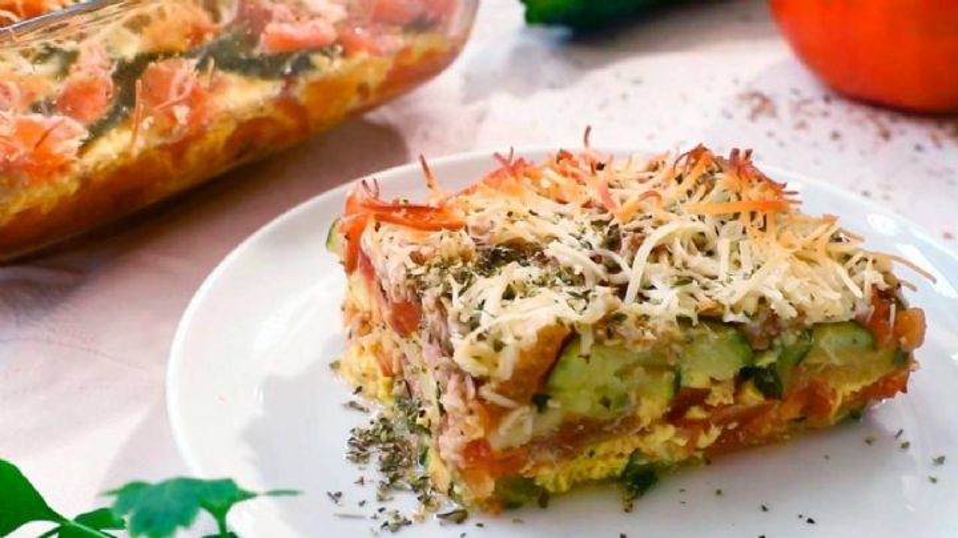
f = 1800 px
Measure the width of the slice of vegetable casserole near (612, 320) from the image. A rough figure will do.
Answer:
7cm
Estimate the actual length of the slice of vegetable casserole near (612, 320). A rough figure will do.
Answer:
12cm
